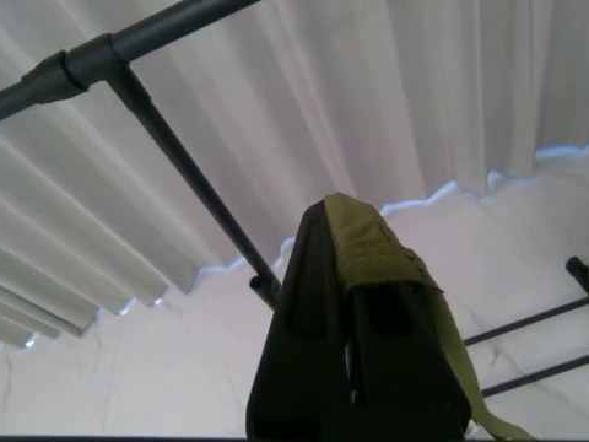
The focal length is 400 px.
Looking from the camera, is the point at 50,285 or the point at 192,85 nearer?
the point at 192,85

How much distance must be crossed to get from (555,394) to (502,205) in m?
0.64

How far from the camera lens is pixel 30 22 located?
0.87 m

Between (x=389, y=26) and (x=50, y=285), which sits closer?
(x=389, y=26)

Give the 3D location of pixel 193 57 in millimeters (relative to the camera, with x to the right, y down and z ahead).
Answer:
(-253, -413, 1001)

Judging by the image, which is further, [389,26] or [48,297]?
[48,297]

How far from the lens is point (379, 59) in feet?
3.56

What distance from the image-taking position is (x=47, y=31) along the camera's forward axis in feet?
2.92

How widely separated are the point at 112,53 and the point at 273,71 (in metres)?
0.77

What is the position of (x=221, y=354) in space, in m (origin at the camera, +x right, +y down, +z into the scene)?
(-0.260, 0.479, 1.430)

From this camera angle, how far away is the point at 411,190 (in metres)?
1.49

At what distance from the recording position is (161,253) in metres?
1.53

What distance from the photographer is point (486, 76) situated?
112.8cm

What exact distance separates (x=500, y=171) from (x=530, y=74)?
0.41 metres

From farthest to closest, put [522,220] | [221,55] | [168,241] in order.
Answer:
[168,241]
[522,220]
[221,55]

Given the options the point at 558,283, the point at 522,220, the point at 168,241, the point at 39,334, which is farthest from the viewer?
the point at 39,334

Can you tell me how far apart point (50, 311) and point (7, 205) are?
57.8 cm

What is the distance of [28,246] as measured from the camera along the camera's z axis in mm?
1363

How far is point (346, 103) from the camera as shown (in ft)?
3.85

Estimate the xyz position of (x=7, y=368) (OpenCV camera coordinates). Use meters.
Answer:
(-1.252, 0.648, 1.734)

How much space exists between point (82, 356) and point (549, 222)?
72.22 inches

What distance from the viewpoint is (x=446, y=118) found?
4.181ft

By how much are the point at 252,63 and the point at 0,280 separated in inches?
47.19
